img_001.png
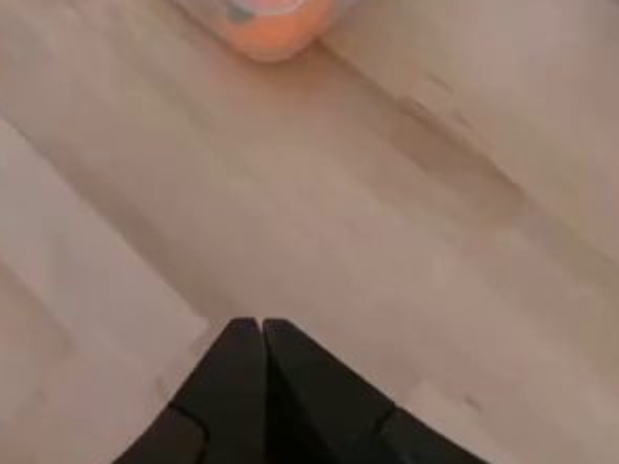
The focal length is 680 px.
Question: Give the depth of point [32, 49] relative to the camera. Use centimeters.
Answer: around 33.8 cm

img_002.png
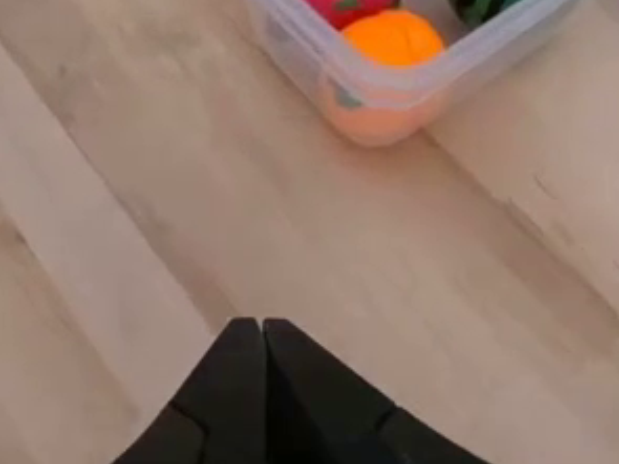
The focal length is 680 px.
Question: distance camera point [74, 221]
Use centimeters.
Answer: around 31.4 cm

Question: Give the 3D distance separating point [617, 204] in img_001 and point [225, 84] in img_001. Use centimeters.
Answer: around 18.5 cm

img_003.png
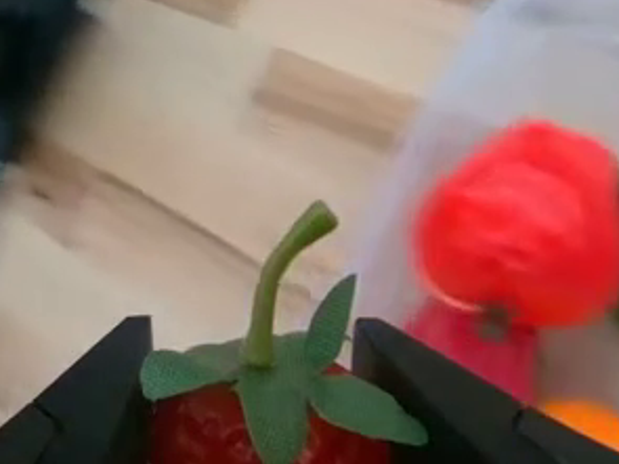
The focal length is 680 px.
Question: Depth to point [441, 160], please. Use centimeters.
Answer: around 21.4 cm

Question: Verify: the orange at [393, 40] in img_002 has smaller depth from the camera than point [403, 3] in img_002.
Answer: yes

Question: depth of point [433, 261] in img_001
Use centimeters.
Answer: around 30.5 cm

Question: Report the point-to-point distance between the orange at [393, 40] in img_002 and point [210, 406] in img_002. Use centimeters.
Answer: around 24.4 cm

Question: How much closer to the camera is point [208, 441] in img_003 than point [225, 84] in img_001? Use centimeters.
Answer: 25.1 cm

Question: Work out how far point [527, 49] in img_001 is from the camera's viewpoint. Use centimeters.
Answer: around 34.5 cm

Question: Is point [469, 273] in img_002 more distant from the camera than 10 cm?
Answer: yes

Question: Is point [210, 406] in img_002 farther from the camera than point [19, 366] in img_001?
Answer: no

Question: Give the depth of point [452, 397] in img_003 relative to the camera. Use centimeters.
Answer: around 8.1 cm

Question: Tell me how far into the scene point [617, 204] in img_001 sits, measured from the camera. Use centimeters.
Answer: around 31.7 cm

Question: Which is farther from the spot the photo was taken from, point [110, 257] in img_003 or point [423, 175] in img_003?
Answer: point [110, 257] in img_003

